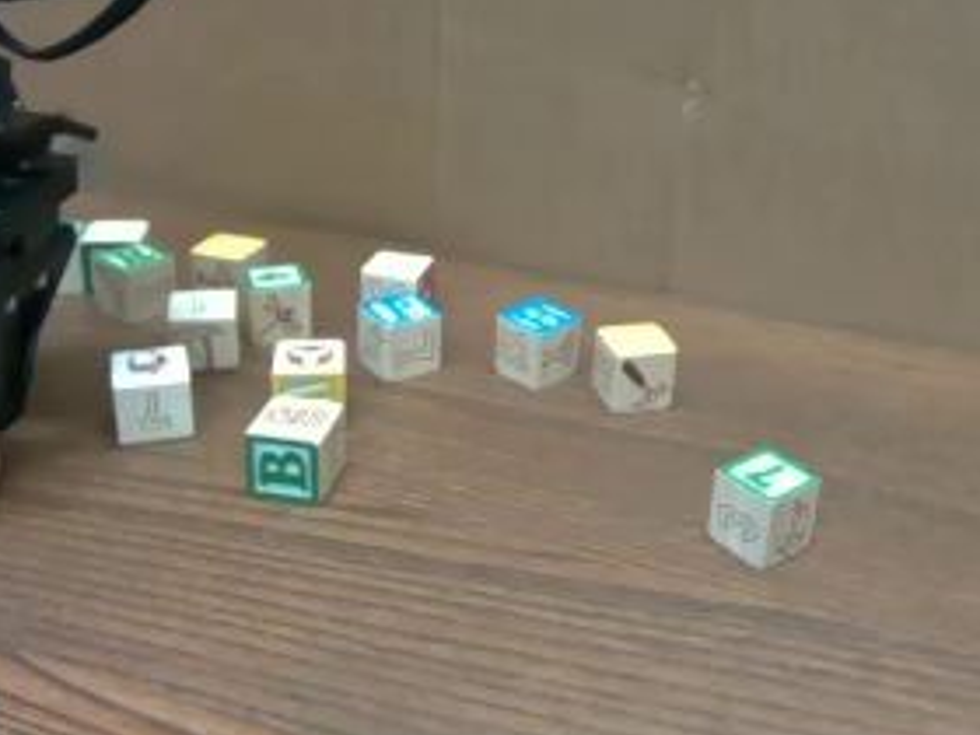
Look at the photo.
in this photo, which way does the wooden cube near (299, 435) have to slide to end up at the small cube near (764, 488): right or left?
Right.
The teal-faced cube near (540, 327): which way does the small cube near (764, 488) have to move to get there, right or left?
Left.
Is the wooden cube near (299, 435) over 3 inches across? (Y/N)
N.
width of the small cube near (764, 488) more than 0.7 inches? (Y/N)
Y.
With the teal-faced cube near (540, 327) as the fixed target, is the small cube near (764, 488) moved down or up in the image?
Up.
